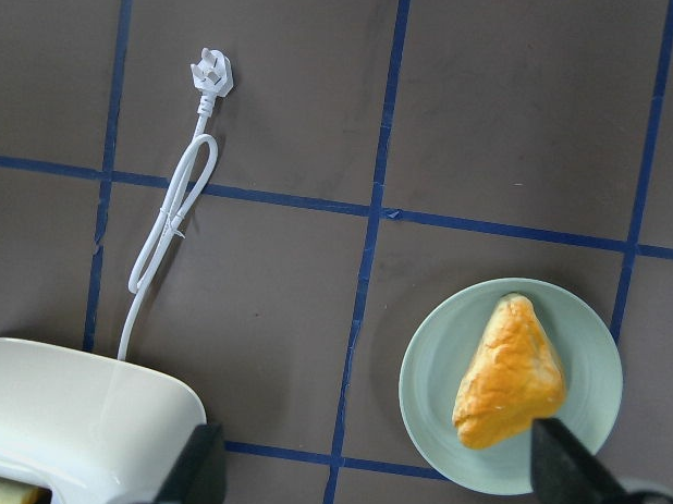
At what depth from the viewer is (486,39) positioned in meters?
0.435

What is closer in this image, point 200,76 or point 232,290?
point 200,76

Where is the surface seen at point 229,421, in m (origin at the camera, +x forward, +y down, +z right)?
(0.477, 0.160, -0.101)

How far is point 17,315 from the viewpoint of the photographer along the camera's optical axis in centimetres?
47.0

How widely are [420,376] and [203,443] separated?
0.350 meters

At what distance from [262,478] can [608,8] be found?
528mm

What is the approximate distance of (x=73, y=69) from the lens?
445 mm

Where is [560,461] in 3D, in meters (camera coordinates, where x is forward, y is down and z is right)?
(0.127, 0.053, 0.056)

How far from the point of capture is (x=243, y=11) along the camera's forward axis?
43.6 centimetres

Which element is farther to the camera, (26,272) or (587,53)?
(26,272)

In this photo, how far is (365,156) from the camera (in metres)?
0.448

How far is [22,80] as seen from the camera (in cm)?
44.7

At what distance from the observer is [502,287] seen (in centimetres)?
44.1

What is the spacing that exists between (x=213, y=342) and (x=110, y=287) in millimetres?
107

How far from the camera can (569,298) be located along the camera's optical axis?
1.426ft

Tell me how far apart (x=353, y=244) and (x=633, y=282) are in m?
0.258

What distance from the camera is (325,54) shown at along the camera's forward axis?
1.440 feet

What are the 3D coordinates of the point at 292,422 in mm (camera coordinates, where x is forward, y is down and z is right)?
(476, 161, -41)

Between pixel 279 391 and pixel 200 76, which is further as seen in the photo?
pixel 279 391

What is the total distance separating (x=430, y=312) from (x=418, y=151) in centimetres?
14.7

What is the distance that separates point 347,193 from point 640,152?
26.3cm
